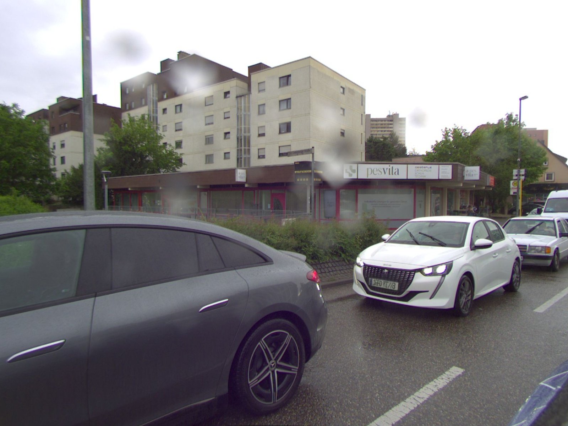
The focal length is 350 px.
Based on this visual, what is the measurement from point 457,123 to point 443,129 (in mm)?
1692

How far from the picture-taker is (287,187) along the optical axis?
23870mm

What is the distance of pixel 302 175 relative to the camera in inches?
659

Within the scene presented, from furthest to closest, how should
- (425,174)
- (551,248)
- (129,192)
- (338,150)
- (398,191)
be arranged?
(338,150)
(129,192)
(398,191)
(425,174)
(551,248)

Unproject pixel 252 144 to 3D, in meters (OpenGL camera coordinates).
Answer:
(-4.18, 8.61, -45.65)

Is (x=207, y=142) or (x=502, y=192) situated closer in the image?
(x=502, y=192)

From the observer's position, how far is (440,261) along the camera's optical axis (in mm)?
5086

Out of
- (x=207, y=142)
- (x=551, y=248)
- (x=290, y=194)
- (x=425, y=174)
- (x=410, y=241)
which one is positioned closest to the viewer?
(x=410, y=241)

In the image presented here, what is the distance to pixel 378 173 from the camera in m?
20.6

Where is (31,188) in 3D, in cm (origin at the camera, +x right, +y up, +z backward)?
(-2802, 264, -3778)

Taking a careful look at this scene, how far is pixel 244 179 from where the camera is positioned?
79.1 feet

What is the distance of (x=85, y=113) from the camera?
5.62 meters

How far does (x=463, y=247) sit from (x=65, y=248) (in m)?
5.32

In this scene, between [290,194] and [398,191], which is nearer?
[398,191]

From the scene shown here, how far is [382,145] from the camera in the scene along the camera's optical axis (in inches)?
2650

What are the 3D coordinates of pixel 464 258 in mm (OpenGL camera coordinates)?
(2639, -641, -5300)

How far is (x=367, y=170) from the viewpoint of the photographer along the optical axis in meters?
20.5

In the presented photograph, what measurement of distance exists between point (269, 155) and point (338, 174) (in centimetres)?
2469

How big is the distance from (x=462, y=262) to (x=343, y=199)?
55.0 feet

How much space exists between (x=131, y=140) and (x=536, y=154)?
46.1 metres

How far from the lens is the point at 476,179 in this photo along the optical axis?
86.5 ft

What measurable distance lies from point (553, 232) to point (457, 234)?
18.2ft

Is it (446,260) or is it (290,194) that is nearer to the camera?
(446,260)
